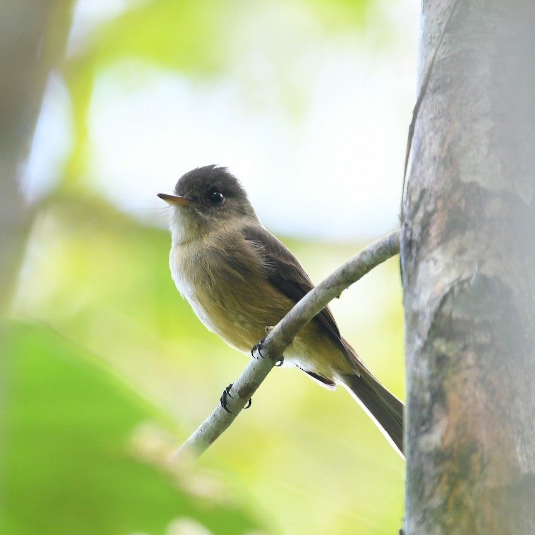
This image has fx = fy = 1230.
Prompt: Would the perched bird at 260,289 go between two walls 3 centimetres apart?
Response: No

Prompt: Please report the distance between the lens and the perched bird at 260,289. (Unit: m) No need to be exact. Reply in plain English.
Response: The perched bird at 260,289 is at a depth of 0.52 metres.

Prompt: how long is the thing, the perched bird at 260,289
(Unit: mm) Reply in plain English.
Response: The real-world length of the perched bird at 260,289 comes to approximately 148 millimetres.

